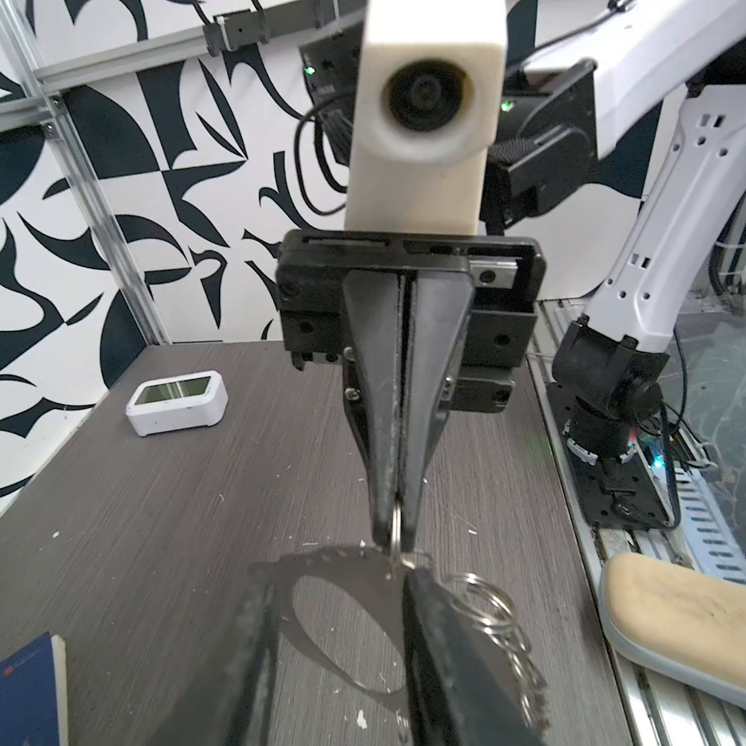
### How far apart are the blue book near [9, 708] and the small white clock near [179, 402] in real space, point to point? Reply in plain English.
The actual distance between the blue book near [9, 708] and the small white clock near [179, 402] is close to 33.9 cm.

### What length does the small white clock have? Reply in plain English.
The estimated length of the small white clock is 14.7 cm.

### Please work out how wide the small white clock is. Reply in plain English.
Edge to edge, the small white clock spans 8.1 cm.

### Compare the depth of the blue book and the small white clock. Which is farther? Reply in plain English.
When the blue book and the small white clock are compared by camera distance, the farther is the small white clock.

